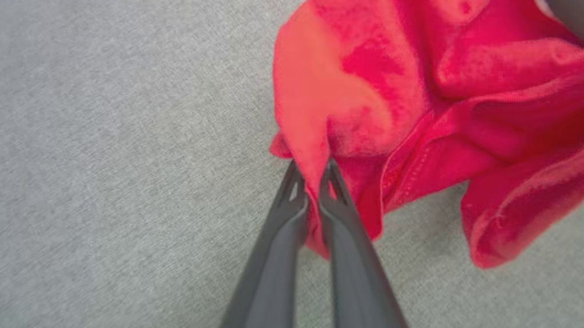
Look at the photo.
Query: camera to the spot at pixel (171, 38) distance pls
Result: ~17.5 cm
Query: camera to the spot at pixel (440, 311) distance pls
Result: ~13.6 cm
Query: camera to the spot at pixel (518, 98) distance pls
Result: ~9.5 cm
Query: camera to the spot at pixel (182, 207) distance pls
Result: ~15.0 cm
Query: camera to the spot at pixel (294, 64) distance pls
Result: ~9.8 cm
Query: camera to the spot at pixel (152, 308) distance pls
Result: ~14.2 cm
